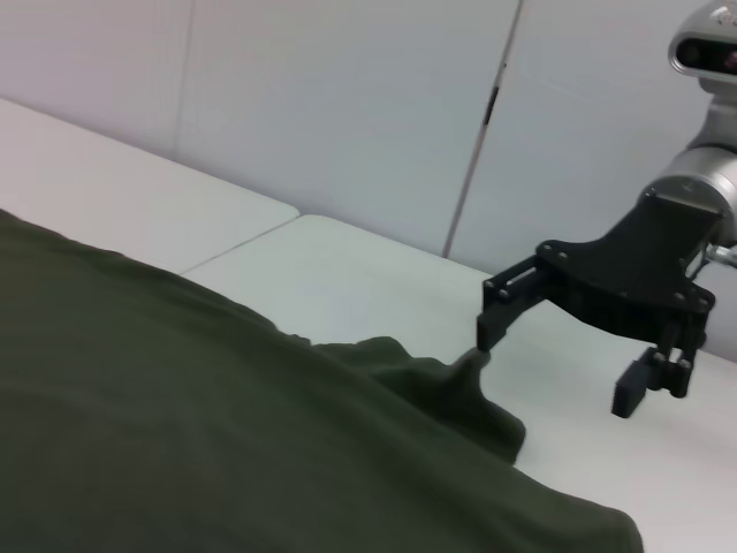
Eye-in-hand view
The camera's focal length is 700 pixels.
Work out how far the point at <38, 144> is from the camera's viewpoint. approx. 84.7 cm
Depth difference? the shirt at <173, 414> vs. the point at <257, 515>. approx. 6.1 cm
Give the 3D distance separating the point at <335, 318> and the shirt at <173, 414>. approx. 21.2 cm
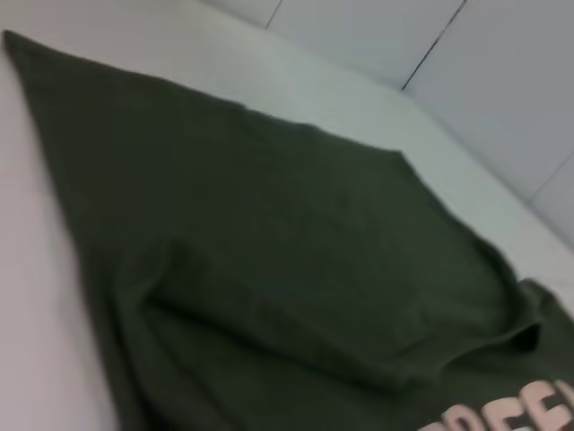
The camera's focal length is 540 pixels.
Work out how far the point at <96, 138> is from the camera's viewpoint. approx. 40.0 cm
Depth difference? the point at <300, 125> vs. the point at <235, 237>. approx. 26.7 cm
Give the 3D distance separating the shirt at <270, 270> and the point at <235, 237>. approx. 3.6 cm
